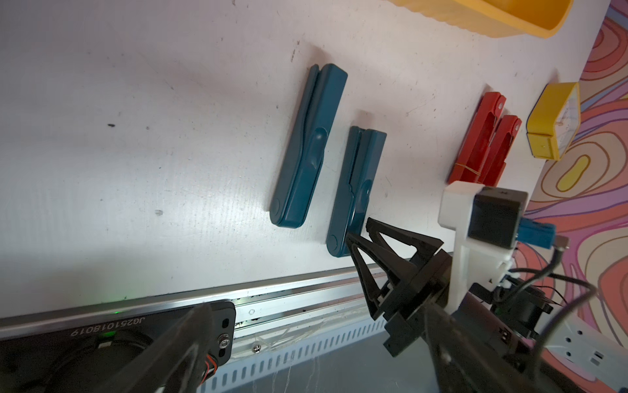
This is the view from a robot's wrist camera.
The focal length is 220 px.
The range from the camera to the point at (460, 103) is 13 inches.
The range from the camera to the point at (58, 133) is 5 inches.
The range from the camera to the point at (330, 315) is 12 inches.
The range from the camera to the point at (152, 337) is 8 inches.
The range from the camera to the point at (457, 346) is 3 inches.
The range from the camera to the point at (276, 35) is 7 inches.
